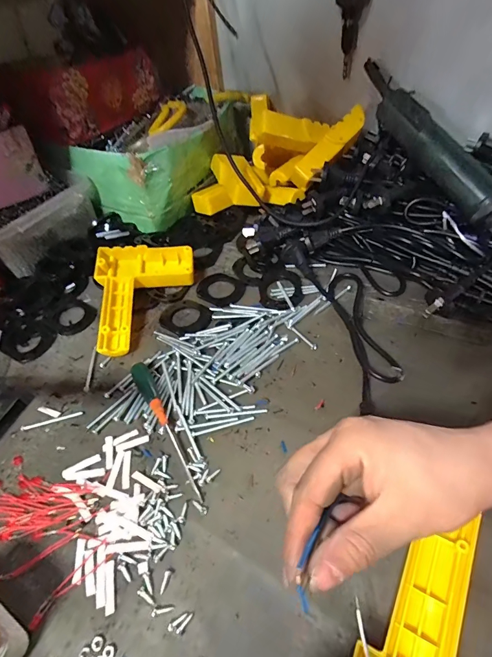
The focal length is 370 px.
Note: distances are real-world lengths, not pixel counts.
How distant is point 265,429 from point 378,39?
1.686ft

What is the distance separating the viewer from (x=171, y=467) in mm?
309

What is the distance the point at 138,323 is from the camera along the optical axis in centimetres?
42.8

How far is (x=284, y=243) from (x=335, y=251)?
0.066 meters

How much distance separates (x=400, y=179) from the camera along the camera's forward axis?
1.461 feet

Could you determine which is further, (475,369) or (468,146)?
(468,146)

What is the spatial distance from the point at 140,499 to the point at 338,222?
0.377 meters

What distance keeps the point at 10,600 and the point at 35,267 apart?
0.372 m

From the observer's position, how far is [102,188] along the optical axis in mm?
514

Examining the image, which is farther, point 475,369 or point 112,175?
point 112,175

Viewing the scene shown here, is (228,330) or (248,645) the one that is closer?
(248,645)

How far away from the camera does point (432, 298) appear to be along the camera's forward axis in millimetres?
389

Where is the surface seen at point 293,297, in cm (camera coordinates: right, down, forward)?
(5.6, -3.7, 42.8)

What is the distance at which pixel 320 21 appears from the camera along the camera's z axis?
459mm

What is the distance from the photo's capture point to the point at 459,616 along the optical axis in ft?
0.688

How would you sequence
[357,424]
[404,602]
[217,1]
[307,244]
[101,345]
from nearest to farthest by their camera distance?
[357,424] → [404,602] → [101,345] → [307,244] → [217,1]

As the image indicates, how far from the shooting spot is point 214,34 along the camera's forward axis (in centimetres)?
55.3

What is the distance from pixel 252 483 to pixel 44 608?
0.539 ft

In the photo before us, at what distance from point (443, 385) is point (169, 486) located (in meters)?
0.259

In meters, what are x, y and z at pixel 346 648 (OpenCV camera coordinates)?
(0.061, 0.196, 0.224)

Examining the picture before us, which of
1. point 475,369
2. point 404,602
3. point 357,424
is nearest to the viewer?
point 357,424

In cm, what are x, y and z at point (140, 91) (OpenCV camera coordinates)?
(-16.4, -37.0, 57.0)

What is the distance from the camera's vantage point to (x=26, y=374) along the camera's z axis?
393mm
